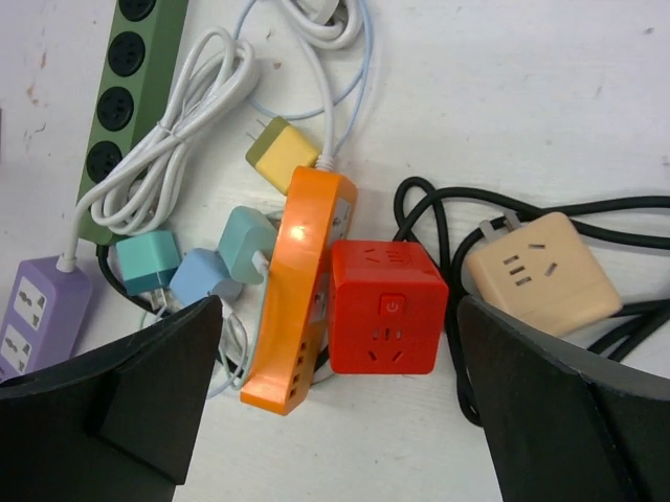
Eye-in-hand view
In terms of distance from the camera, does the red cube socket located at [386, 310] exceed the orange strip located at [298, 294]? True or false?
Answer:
false
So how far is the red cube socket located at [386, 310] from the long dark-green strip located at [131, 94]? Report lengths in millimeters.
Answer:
approx. 273 mm
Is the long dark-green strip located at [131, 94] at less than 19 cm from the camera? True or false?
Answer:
false
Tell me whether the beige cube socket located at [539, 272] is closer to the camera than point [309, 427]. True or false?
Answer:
true
